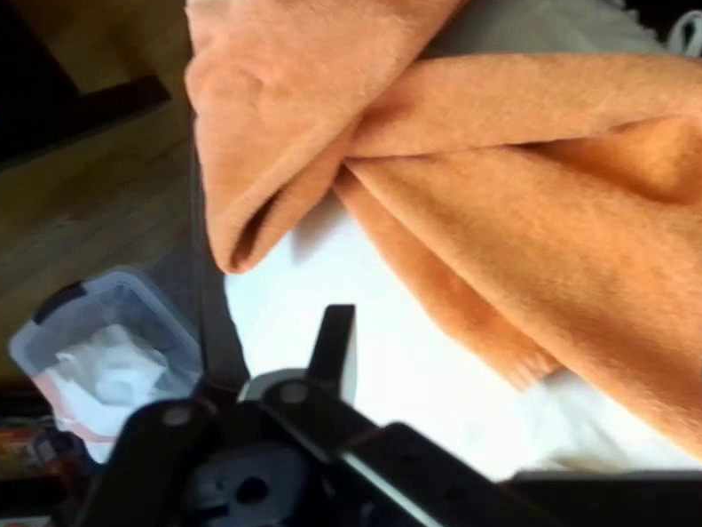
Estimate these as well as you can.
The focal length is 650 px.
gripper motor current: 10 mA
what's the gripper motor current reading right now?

the gripper motor current is 10 mA.

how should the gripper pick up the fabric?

pinch a raised fold and lift gently

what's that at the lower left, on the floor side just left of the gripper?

a clear plastic bin with something white inside

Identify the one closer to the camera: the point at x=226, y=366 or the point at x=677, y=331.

the point at x=677, y=331

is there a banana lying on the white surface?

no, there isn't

